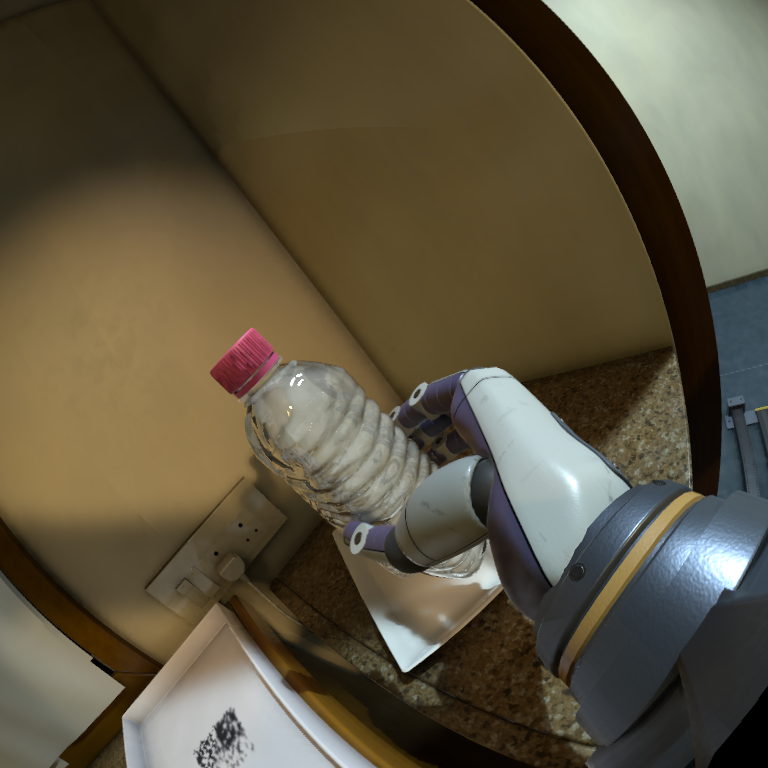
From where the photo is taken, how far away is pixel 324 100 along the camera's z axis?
306 mm

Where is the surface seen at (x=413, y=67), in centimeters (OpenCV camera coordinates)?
(3.2, -34.1, 23.4)

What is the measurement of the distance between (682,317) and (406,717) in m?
0.635

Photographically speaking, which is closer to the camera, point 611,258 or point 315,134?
point 611,258

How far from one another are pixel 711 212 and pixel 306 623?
2103 millimetres

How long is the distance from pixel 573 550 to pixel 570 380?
36.8 cm

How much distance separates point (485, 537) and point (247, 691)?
12.09 inches

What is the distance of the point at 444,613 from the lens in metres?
0.220

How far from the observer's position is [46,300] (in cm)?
26.6

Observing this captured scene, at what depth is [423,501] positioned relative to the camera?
10.1 cm

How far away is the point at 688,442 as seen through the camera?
0.612ft

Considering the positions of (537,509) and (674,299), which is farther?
(674,299)

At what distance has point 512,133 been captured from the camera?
0.797 ft

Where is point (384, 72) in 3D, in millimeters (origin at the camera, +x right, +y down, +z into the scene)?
(1, -352, 251)

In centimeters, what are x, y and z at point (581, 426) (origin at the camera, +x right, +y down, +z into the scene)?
(20.6, 4.4, 29.7)

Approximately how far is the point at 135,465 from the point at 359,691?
40.5cm

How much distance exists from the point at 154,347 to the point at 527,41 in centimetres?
62.4

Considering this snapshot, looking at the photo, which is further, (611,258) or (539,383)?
(539,383)

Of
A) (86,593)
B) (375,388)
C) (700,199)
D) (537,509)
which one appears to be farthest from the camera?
(700,199)

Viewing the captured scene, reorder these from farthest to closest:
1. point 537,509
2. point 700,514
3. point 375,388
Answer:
point 375,388 → point 537,509 → point 700,514

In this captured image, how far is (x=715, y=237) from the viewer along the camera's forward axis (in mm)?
912

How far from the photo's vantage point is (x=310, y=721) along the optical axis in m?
0.134

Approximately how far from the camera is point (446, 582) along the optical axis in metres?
0.248
